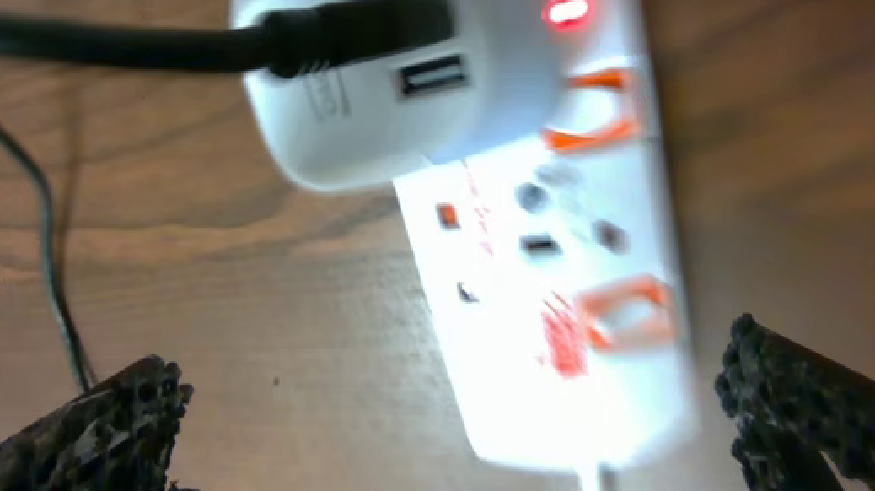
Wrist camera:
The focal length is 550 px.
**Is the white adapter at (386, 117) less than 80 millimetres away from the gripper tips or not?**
Yep

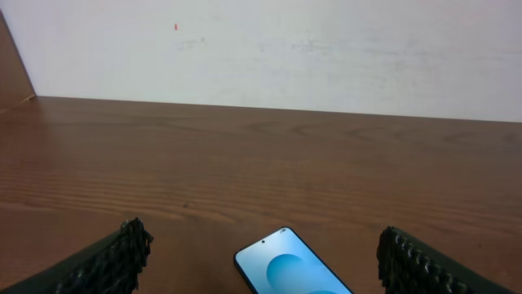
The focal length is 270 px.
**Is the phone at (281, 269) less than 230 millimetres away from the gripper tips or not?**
Yep

